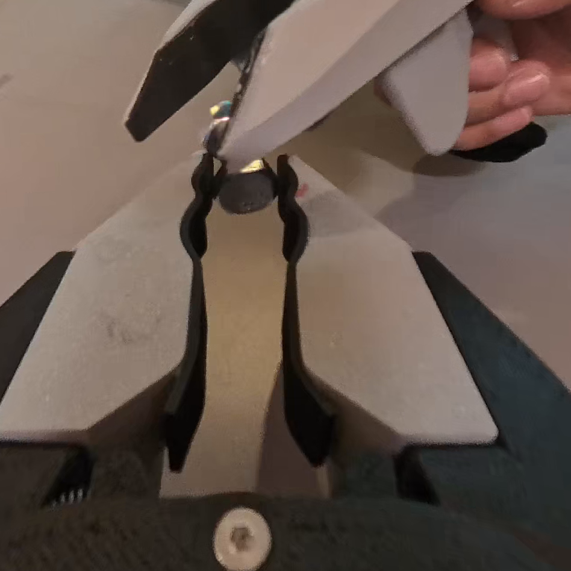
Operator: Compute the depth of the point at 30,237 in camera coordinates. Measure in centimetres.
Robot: around 24.8 cm
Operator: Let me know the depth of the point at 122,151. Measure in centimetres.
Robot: around 27.1 cm
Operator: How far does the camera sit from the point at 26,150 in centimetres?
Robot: around 28.2 cm
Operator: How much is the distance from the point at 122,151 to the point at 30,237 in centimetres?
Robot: around 7.0 cm
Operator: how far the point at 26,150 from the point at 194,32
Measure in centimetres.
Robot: around 22.4 cm
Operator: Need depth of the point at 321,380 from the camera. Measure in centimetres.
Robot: around 7.4 cm
